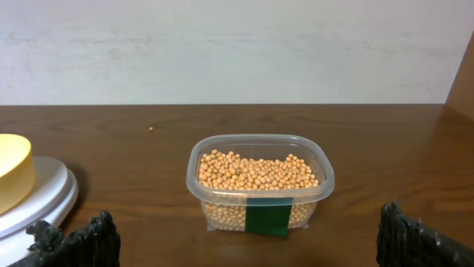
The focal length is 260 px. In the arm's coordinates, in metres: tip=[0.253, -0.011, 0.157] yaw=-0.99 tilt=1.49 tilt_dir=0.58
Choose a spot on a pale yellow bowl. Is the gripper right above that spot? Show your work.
Pale yellow bowl: pixel (2, 182)
Going straight down, the gripper lands: below the picture
Error right in the picture ~ -0.230 m
Error up in the picture ~ 0.132 m
Picture right, in the arm's axes = (cos(yaw), sin(yaw)) = (cos(-0.99), sin(-0.99)) = (0.549, -0.836)
Picture up, in the arm's axes = (-sin(yaw), cos(yaw)) = (0.836, 0.549)
Move = error right * picture right + error up * picture up = -0.230 * (0.549, -0.836) + 0.132 * (0.836, 0.549) = (-0.016, 0.265) m
Target = tip + move = (0.253, -0.011) + (-0.016, 0.265) = (0.237, 0.254) m
Distance to move = sqrt((-0.016)**2 + 0.265**2) = 0.265 m
Lined up (within 0.02 m)? 0.265 >= 0.02, so no
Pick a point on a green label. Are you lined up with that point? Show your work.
Green label: pixel (267, 218)
Going straight down, the gripper lands: below the picture
Error right in the picture ~ 0.028 m
Error up in the picture ~ 0.139 m
Picture right, in the arm's axes = (cos(yaw), sin(yaw)) = (cos(-0.99), sin(-0.99)) = (0.549, -0.836)
Picture up, in the arm's axes = (-sin(yaw), cos(yaw)) = (0.836, 0.549)
Move = error right * picture right + error up * picture up = 0.028 * (0.549, -0.836) + 0.139 * (0.836, 0.549) = (0.132, 0.053) m
Target = tip + move = (0.253, -0.011) + (0.132, 0.053) = (0.385, 0.042) m
Distance to move = sqrt(0.132**2 + 0.053**2) = 0.142 m
Lined up (within 0.02 m)? 0.142 >= 0.02, so no
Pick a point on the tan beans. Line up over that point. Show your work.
Tan beans: pixel (258, 169)
Going straight down, the gripper lands: below the picture
Error right in the picture ~ 0.020 m
Error up in the picture ~ 0.198 m
Picture right, in the arm's axes = (cos(yaw), sin(yaw)) = (cos(-0.99), sin(-0.99)) = (0.549, -0.836)
Picture up, in the arm's axes = (-sin(yaw), cos(yaw)) = (0.836, 0.549)
Move = error right * picture right + error up * picture up = 0.020 * (0.549, -0.836) + 0.198 * (0.836, 0.549) = (0.177, 0.092) m
Target = tip + move = (0.253, -0.011) + (0.177, 0.092) = (0.430, 0.081) m
Distance to move = sqrt(0.177**2 + 0.092**2) = 0.199 m
Lined up before moving (within 0.02 m)? 0.199 >= 0.02, so no
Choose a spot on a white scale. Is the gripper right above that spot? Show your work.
White scale: pixel (44, 192)
Going straight down, the gripper lands: below the picture
Error right in the picture ~ -0.226 m
Error up in the picture ~ 0.165 m
Picture right, in the arm's axes = (cos(yaw), sin(yaw)) = (cos(-0.99), sin(-0.99)) = (0.549, -0.836)
Picture up, in the arm's axes = (-sin(yaw), cos(yaw)) = (0.836, 0.549)
Move = error right * picture right + error up * picture up = -0.226 * (0.549, -0.836) + 0.165 * (0.836, 0.549) = (0.014, 0.280) m
Target = tip + move = (0.253, -0.011) + (0.014, 0.280) = (0.267, 0.269) m
Distance to move = sqrt(0.014**2 + 0.280**2) = 0.280 m
Lined up (within 0.02 m)? 0.280 >= 0.02, so no
